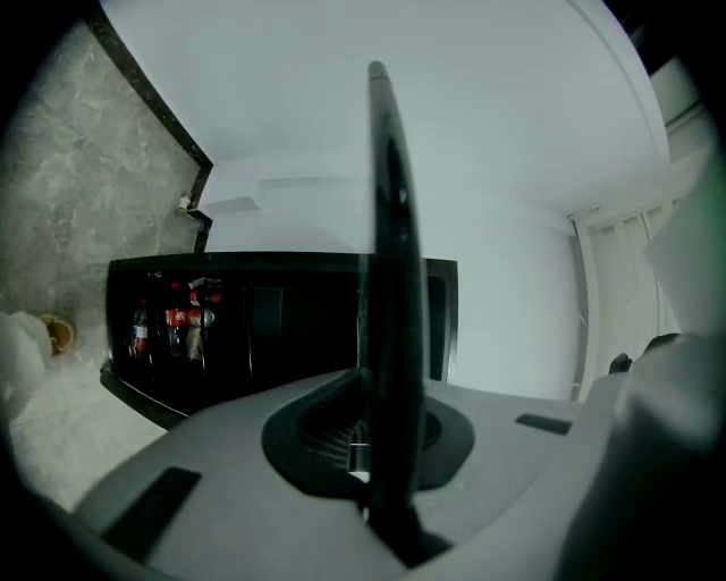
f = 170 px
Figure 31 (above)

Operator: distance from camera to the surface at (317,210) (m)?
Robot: 0.700 m.
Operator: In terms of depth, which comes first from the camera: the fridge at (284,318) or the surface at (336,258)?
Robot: The surface at (336,258).
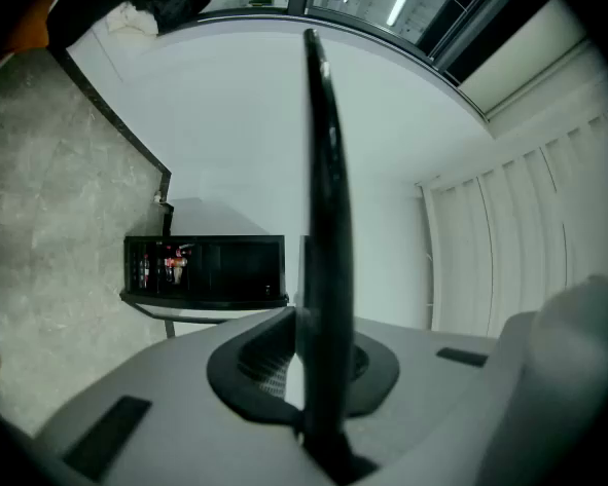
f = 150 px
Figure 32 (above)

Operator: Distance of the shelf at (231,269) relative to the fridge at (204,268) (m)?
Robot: 0.207 m.
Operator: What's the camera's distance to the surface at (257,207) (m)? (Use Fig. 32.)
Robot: 1.193 m.
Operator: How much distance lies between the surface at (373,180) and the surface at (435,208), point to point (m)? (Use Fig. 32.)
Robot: 0.785 m.
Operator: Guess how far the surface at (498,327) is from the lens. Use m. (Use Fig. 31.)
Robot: 0.729 m.
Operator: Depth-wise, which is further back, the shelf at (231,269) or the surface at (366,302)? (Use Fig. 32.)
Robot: The surface at (366,302).
